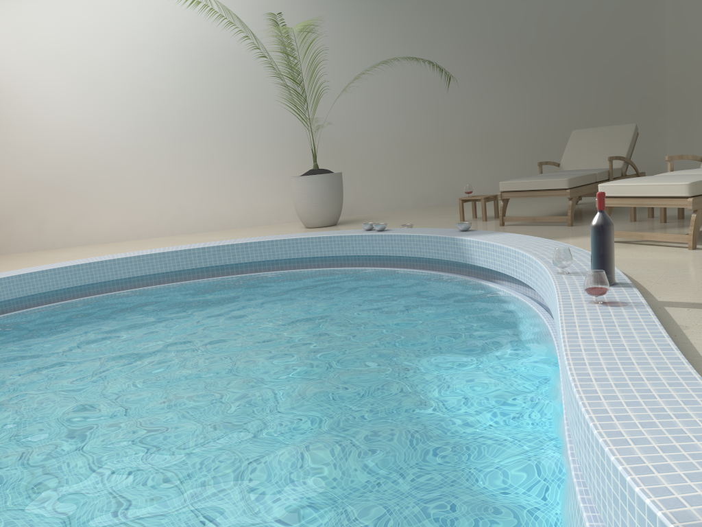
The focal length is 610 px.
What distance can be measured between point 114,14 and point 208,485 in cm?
741

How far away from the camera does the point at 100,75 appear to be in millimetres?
7877

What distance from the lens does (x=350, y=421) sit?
8.02ft

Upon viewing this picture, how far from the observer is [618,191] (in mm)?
4263

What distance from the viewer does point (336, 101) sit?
27.4 ft

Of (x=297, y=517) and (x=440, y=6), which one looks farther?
(x=440, y=6)

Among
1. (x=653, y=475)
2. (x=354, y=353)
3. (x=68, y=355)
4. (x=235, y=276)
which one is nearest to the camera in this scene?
(x=653, y=475)

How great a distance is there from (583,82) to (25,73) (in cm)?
759

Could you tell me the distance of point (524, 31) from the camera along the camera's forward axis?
8566mm

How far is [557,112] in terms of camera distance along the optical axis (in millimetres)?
8814

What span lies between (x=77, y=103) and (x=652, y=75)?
26.5 ft

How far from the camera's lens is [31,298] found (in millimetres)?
5554

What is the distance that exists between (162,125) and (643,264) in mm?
6440

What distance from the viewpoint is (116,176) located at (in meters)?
8.09

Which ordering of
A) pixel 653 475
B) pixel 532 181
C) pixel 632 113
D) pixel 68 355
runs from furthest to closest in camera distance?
pixel 632 113 → pixel 532 181 → pixel 68 355 → pixel 653 475

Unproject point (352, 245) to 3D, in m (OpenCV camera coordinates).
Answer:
(0.01, -0.17, 5.84)

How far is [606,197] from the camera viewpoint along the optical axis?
173 inches

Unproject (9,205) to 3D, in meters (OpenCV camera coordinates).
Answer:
(-4.48, -0.76, 7.96)

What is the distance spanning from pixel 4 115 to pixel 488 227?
6265 mm

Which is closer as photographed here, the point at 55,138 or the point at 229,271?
the point at 229,271

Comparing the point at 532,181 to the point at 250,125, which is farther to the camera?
the point at 250,125

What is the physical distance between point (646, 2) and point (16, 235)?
934 cm

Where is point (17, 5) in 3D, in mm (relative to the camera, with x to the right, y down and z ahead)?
(-4181, -3227, 7622)
